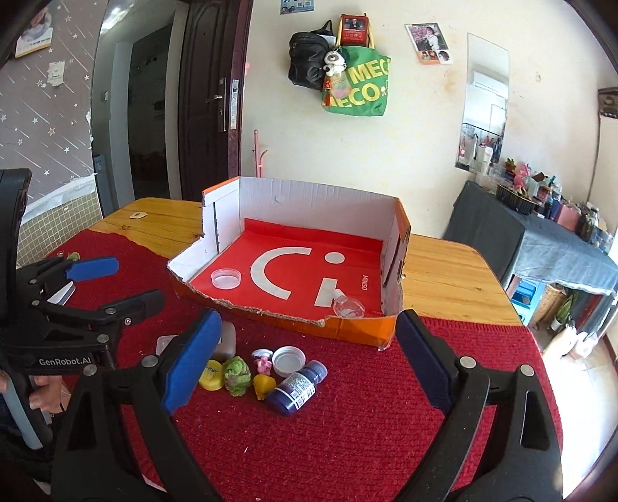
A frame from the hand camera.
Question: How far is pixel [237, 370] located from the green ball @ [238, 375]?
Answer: 1.0 cm

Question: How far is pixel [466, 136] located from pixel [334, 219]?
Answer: 125.5 cm

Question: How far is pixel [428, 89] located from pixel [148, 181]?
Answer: 274.8 cm

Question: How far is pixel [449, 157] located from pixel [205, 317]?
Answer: 148.9 cm

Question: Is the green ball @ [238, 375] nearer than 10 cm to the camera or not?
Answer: No

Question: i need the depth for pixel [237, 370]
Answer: 17.4 cm

